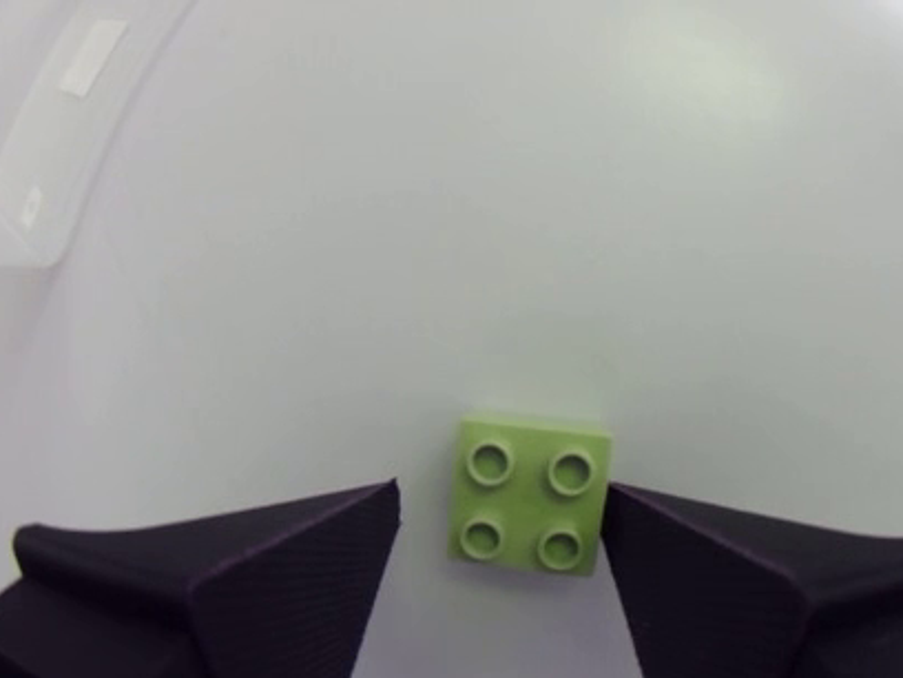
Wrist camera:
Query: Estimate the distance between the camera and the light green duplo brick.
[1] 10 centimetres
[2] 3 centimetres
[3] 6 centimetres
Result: [1]
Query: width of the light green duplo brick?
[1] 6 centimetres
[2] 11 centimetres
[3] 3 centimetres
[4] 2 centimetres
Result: [3]
